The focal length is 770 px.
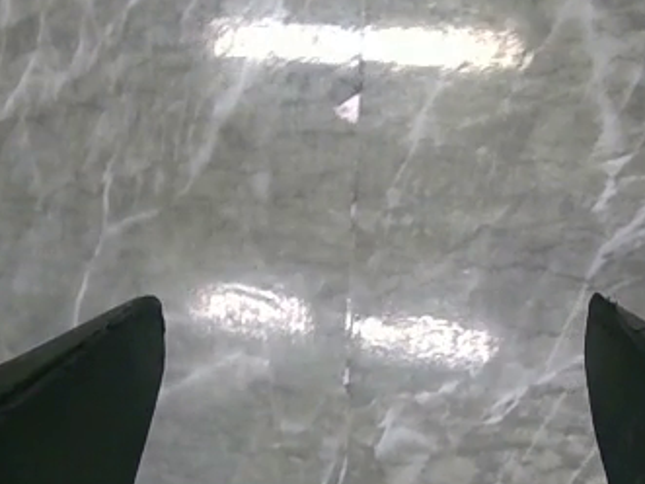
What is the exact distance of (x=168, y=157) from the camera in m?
0.316

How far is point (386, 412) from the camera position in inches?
11.86

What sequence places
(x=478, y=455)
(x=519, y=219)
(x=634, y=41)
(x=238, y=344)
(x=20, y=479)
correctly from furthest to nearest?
(x=238, y=344)
(x=478, y=455)
(x=519, y=219)
(x=634, y=41)
(x=20, y=479)

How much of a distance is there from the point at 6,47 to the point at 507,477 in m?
0.270

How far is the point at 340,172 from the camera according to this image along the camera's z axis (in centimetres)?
28.9

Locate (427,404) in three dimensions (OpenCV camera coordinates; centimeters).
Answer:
(4.1, 6.3, 29.4)

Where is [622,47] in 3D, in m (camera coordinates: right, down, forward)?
(0.099, -0.064, 0.243)

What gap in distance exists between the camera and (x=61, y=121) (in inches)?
13.07

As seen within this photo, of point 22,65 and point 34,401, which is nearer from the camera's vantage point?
point 34,401

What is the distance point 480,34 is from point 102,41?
0.154 m

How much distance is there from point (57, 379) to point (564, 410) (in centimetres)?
21.1

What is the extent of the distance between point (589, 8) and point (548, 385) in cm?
13.3

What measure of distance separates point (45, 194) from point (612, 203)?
235 millimetres

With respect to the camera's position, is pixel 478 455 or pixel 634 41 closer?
pixel 634 41

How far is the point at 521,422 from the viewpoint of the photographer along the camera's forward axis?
28.1 centimetres

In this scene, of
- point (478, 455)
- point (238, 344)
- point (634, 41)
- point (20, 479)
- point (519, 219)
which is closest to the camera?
point (20, 479)

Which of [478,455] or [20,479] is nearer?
[20,479]

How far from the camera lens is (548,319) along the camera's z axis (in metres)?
0.270

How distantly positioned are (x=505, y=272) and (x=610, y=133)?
0.061 m

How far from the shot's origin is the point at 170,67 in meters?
0.307

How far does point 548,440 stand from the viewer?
278mm

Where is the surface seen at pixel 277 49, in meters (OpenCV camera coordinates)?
(-0.016, -0.072, 0.289)

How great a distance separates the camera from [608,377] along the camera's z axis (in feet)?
0.423
